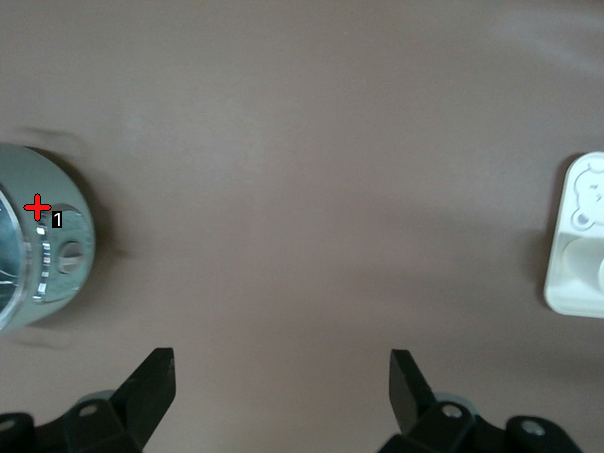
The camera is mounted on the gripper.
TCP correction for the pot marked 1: 29.3 centimeters to the left / 6.6 centimeters up
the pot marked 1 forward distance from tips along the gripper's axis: 25.4 centimeters
